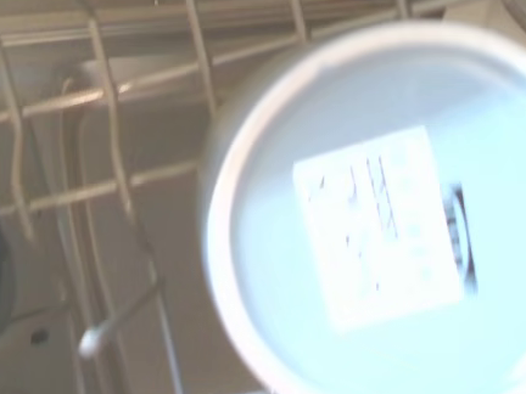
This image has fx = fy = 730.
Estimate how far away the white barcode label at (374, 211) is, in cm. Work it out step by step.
True size ~ 3.6 cm
Edges: (357, 145), (402, 315)
Apparent size = sqrt((402 - 357)**2 + (315 - 145)**2) = 176 px
Depth = focal length * true size / apparent size = 730 * 3.6 / 176 = 14.9 cm
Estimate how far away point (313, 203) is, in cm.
14.6
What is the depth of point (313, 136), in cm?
14.4
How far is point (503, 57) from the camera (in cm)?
13.7
